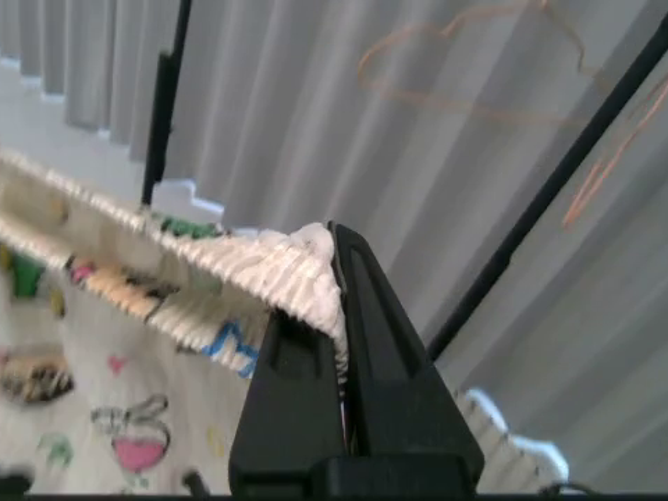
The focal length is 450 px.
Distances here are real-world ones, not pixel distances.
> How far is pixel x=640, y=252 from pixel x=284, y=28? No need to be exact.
1.1 m
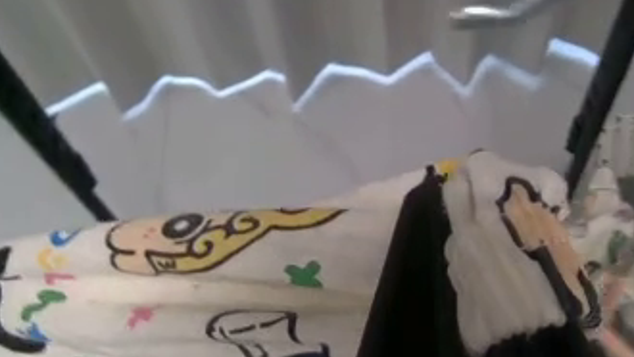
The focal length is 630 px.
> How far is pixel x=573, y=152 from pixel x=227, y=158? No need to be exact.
0.8 m
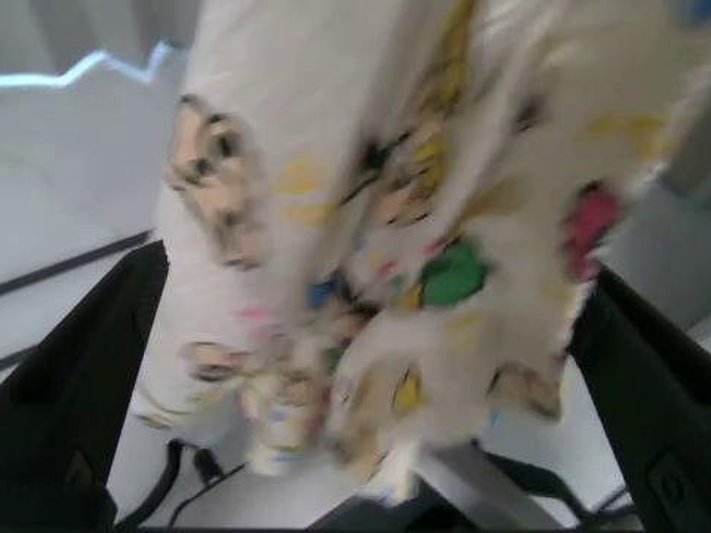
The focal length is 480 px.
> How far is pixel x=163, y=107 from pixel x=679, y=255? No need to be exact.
1.3 m
